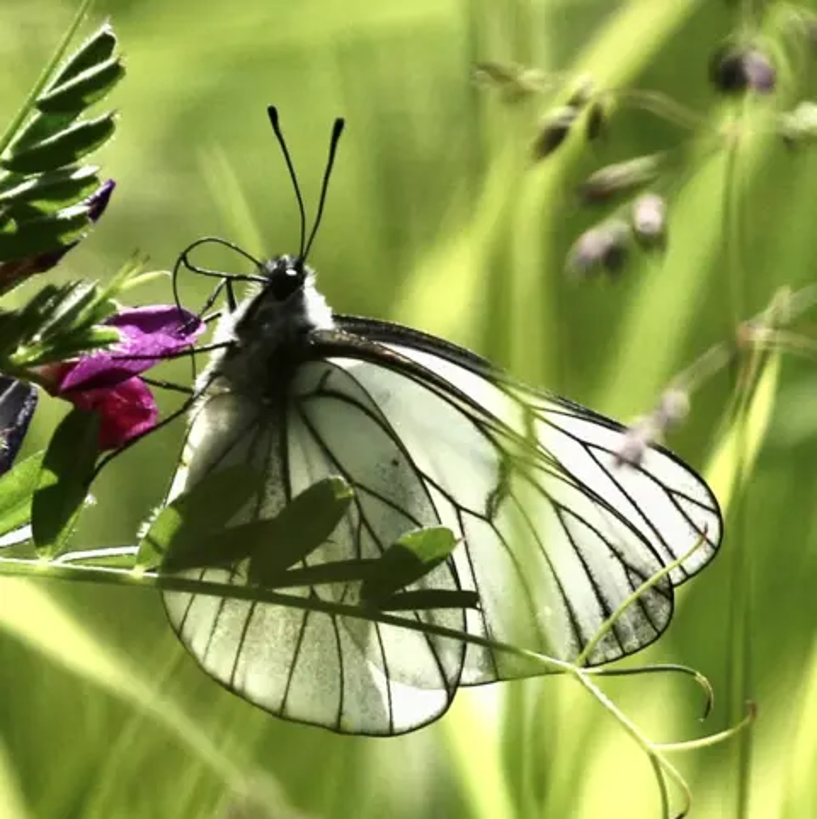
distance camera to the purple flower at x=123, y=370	126 millimetres
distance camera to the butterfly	164 millimetres
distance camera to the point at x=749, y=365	184 millimetres
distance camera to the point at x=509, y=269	219 millimetres
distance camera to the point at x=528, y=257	225 millimetres
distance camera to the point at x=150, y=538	127 millimetres
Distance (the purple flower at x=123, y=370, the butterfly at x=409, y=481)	43 millimetres
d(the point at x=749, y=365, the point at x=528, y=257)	47 millimetres
